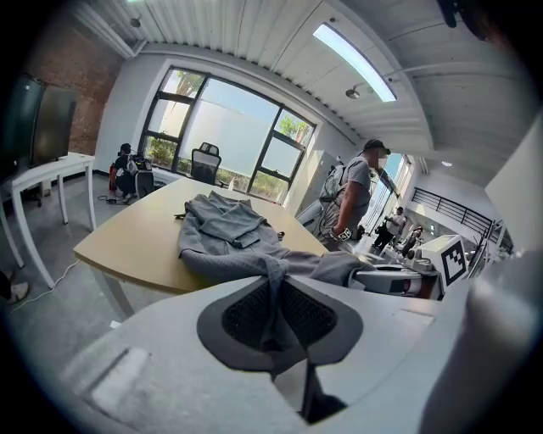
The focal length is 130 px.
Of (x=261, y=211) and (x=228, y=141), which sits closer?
(x=261, y=211)

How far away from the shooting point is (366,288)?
0.484 feet

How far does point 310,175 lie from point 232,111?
6.536ft

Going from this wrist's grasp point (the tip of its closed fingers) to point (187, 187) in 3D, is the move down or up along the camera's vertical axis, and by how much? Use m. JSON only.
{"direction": "up", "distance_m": 0.220}

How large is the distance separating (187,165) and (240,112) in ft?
4.897

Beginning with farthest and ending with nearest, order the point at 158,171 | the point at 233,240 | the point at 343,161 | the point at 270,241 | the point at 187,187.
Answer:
the point at 343,161 → the point at 158,171 → the point at 187,187 → the point at 270,241 → the point at 233,240

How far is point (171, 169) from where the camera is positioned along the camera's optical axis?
2029mm

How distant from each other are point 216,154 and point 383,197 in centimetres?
597.4

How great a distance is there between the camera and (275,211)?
3.399ft

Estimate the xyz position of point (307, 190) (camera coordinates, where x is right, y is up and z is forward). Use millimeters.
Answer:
(648, 428, 2325)

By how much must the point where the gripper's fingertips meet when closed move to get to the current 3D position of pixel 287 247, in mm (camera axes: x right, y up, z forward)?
(56, -101, 454)

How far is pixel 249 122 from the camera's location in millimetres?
2211

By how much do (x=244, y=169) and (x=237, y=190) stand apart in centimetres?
47.1

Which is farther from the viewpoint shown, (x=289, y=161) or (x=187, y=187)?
(x=289, y=161)

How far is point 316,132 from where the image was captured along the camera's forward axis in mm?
2474

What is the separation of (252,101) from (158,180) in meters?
2.354

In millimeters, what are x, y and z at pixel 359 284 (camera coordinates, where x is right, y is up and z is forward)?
(129, -107, 155)

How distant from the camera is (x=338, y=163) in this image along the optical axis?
2.301m

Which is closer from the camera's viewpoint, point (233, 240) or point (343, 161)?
point (233, 240)

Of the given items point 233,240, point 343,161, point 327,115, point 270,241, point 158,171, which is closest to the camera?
point 233,240

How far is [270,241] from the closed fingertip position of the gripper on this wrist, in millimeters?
425

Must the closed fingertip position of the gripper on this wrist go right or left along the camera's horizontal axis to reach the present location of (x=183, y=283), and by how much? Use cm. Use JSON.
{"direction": "left", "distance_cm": 19.8}

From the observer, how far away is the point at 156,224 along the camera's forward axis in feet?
1.087

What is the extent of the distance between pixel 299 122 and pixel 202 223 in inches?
118.55

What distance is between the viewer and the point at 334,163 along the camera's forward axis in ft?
7.481

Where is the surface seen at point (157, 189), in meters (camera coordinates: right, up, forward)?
(-1.915, 0.393, 1.677)

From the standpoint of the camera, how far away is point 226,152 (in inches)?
91.63
